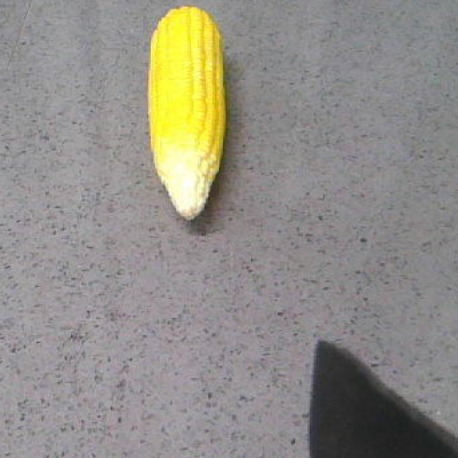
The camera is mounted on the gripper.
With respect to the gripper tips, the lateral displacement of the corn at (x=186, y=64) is 2.6 centimetres to the right.
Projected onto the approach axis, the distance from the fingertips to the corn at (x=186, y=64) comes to 32.4 centimetres.
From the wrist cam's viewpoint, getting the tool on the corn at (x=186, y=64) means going up.
